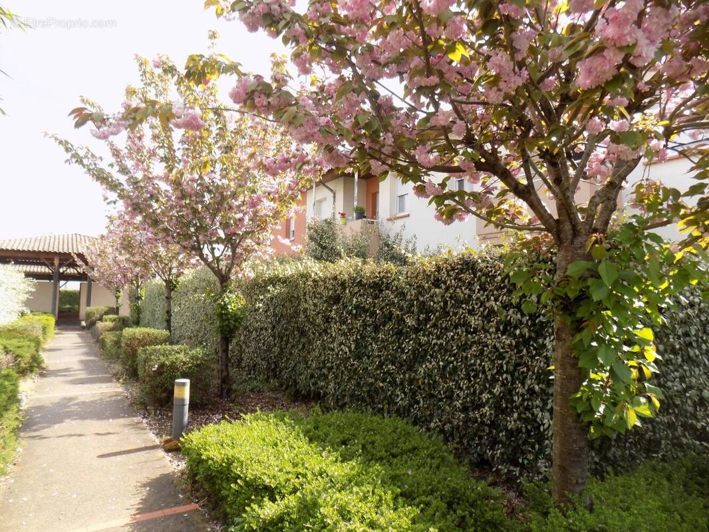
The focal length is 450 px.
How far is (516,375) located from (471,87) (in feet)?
8.55

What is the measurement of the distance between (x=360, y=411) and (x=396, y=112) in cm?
412

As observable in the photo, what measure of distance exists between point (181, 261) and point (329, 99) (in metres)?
9.93

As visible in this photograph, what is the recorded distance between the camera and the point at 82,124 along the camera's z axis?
2.58 metres

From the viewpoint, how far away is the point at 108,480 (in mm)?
4598

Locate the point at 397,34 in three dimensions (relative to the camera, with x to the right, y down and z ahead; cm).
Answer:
(23, -126, 246)

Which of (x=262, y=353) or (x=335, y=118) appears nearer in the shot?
(x=335, y=118)

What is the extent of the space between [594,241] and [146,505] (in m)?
4.23

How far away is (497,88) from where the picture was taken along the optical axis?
235 cm

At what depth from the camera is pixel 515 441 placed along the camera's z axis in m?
4.05

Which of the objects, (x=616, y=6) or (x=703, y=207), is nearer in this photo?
(x=616, y=6)

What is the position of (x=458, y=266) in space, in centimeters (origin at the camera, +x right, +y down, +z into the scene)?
(109, 0, 474)

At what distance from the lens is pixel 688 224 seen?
2543 mm

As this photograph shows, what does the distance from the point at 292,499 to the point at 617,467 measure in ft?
8.69

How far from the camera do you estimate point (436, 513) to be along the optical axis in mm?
2686

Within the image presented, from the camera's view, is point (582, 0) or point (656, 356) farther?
point (656, 356)

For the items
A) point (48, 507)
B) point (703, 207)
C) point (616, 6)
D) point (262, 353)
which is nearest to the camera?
point (616, 6)

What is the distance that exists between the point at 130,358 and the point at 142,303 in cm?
1034

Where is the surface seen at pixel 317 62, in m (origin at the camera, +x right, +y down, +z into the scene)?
(-0.24, -1.32, 2.92)

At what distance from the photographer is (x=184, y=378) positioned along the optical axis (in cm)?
707

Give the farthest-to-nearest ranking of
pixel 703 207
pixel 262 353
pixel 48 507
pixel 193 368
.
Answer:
pixel 262 353
pixel 193 368
pixel 48 507
pixel 703 207

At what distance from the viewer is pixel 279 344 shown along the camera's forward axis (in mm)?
8273

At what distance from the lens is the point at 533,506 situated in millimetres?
2875
